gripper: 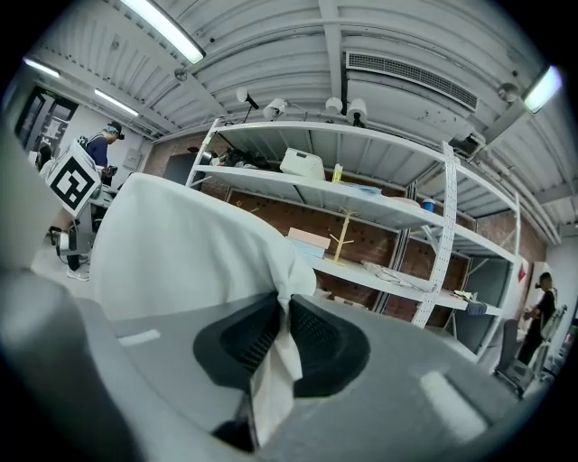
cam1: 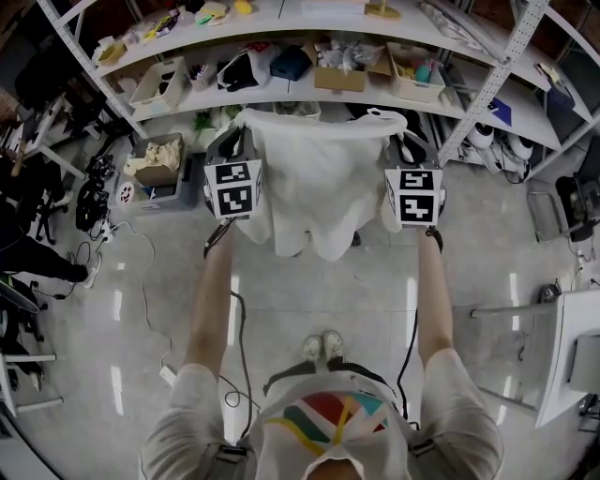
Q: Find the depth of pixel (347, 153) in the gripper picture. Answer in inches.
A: 37.5
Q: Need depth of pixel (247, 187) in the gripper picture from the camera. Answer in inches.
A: 52.9
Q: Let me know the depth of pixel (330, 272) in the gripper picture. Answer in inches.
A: 25.9
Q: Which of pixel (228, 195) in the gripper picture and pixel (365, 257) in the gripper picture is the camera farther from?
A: pixel (228, 195) in the gripper picture
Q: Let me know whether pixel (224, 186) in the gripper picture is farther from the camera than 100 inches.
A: No.
